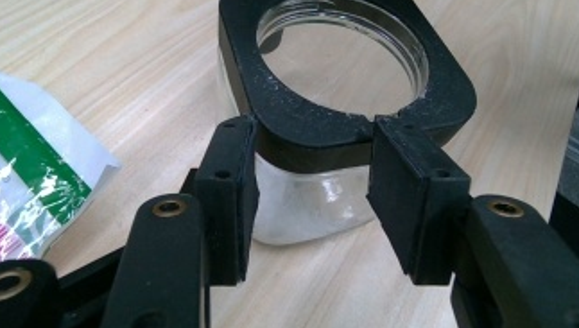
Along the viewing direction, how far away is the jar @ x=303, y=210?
17.7 centimetres
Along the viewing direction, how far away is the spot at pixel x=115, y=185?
17.5 centimetres
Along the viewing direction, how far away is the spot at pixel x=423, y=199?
7.7 centimetres
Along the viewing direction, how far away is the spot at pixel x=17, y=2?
22.3 centimetres
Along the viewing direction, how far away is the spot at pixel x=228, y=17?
13.4 centimetres
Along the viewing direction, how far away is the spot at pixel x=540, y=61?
27.8 centimetres
